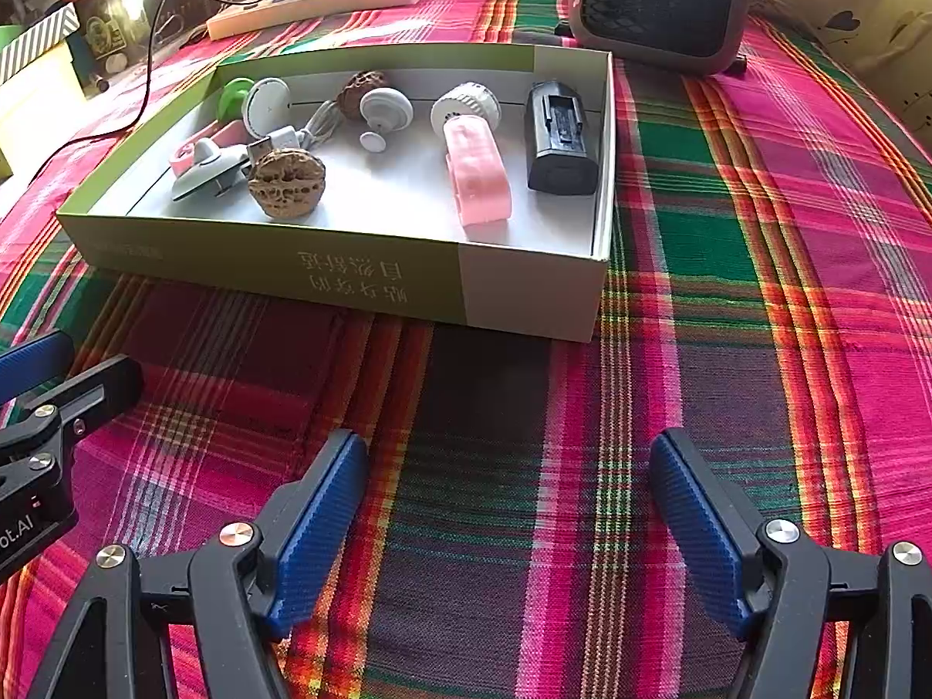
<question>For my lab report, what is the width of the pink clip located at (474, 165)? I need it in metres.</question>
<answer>0.019 metres</answer>
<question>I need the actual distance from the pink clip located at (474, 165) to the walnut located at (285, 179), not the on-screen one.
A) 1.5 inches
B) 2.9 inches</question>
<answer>B) 2.9 inches</answer>
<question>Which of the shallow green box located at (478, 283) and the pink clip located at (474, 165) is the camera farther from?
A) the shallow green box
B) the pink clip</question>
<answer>B) the pink clip</answer>
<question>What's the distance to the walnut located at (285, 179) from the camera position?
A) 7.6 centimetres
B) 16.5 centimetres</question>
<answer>B) 16.5 centimetres</answer>
